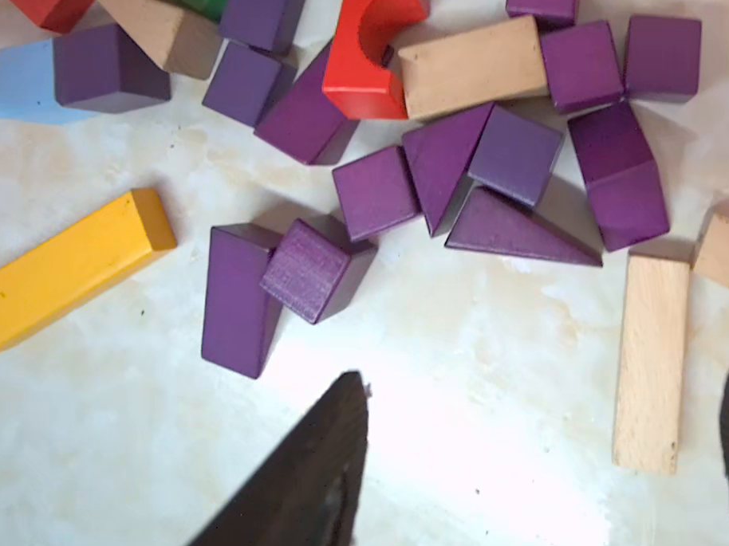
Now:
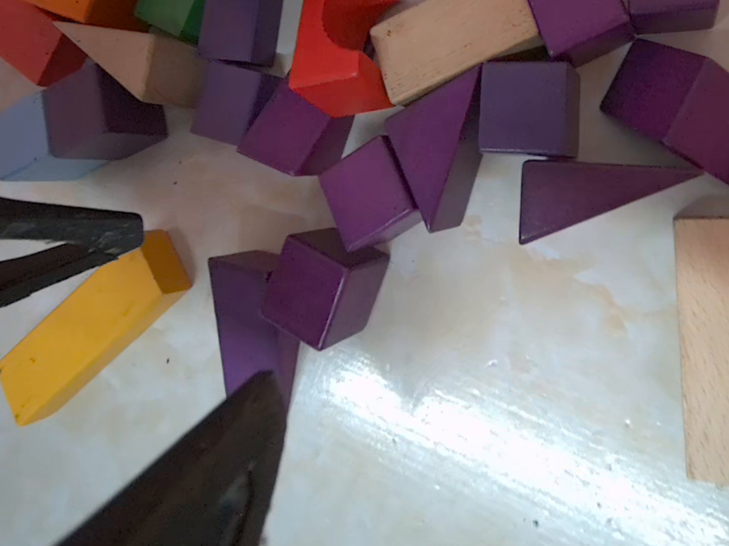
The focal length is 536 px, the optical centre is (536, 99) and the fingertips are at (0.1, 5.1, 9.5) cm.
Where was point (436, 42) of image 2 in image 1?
[458, 74]
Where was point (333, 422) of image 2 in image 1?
[304, 388]
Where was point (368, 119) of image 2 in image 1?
[382, 127]
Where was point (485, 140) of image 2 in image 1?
[479, 164]
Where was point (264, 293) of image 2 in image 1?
[265, 267]
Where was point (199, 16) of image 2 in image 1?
out of view
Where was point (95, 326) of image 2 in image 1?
[76, 271]
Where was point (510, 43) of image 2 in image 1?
[522, 88]
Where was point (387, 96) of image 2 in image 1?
[405, 111]
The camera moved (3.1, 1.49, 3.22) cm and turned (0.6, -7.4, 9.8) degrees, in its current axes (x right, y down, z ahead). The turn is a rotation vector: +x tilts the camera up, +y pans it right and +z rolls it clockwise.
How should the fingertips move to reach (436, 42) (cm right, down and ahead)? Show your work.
In image 1: (458, 74)
Lens distortion: small
With the camera's turn undone = (458, 74) rotated by (-0.6, 7.4, -9.8) degrees = (525, 87)
Shift in x = 525 - 436 = 89 px
Pixels from centre = 525 - 536 = -11 px
Depth = (focal length * move right - pixels from centre * move ahead) / shift = (536 * 3.1 - (-11) * 3.22) / 89 = (1661.6 - (-35.42)) / 89 = 1697.02 / 89 = 19.1 cm
Right of the camera = (x - centre x) * depth / focal length = (436 - 536) * 19.1 / 536 = -3.6 cm
Down from the camera = (y - centre y) * depth / focal length = (42 - 99) * 19.1 / 536 = -2.0 cm
Offset = (right, down, depth) - fingertips = (-3.6, -2.0, 19.1) - (0.1, 5.1, 9.5) = (-3.7, -7.1, 9.6) cm
Between the fingers? no
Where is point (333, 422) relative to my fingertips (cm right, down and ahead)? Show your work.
In image 1: (304, 388)
Lens distortion: small
With the camera's turn undone = (304, 388) rotated by (-0.6, 7.4, -9.8) degrees = (431, 412)
Shift in x = 431 - 333 = 98 px
Pixels from centre = 431 - 536 = -105 px
Depth = (focal length * move right - pixels from centre * move ahead) / shift = (536 * 3.1 - (-105) * 3.22) / 98 = (1661.6 - (-338.1)) / 98 = 1999.7 / 98 = 20.4 cm
Right of the camera: about -7.8 cm
Down from the camera: about 11.5 cm
Offset = (right, down, depth) - fingertips = (-7.8, 11.5, 20.4) - (0.1, 5.1, 9.5) = (-7.9, 6.4, 10.9) cm
Between the fingers? no
